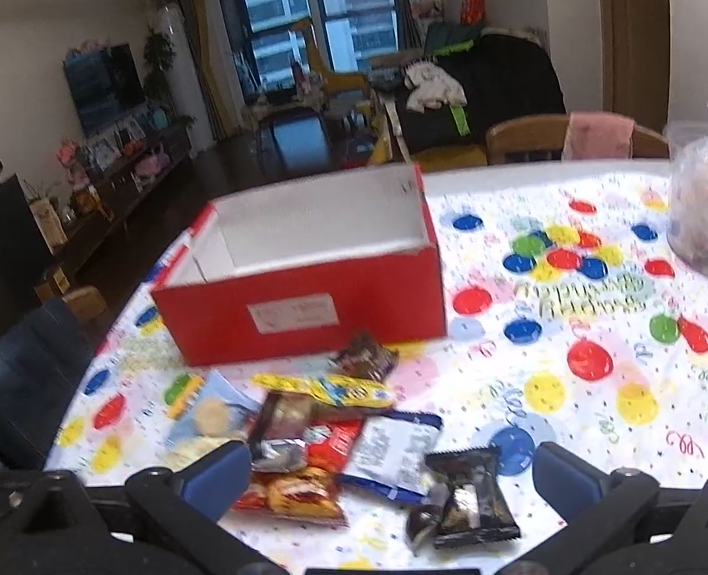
> Taking the spot at pixel 547,508 as the reference, how far behind it is the spot at pixel 314,51 in depth?
approx. 4.06 m
> How far does the camera sit from the worktop located at 675,412?
approx. 0.29 m
> Based on this photo, what's the distance between the worktop located at 675,412 and the box located at 307,303?
approx. 0.34 m
> Is the spot at pixel 551,418 nearer to the camera than the box located at 307,303, or the other way round?
the spot at pixel 551,418
> What's the as-the-crow-flies distance from the spot at pixel 411,11 to the spot at pixel 186,143?
approx. 2.74 m
> camera to the spot at pixel 104,189 distance pls
approx. 2.88 m
